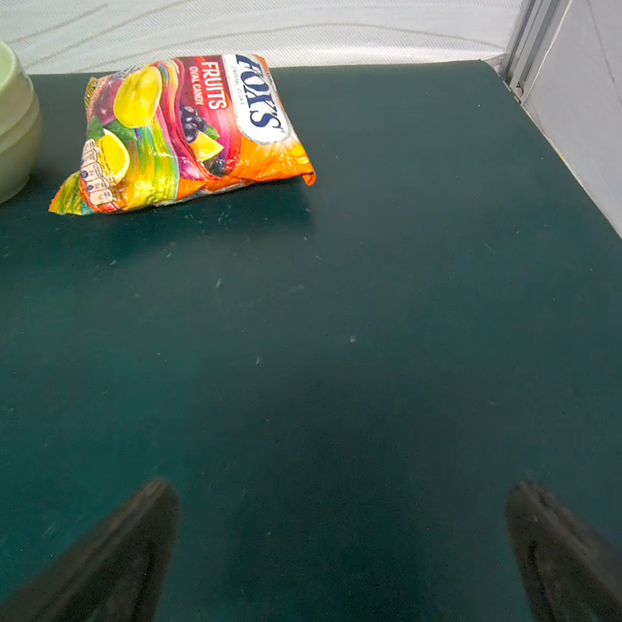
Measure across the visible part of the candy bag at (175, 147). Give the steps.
True size ~ 9.9 cm
Opposite edges: (163, 60), (183, 199)
Size in the image = sqrt((183 - 163)**2 + (199 - 60)**2) = 140 px
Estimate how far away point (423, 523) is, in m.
0.151
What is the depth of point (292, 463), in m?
0.161
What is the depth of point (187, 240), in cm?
22.9
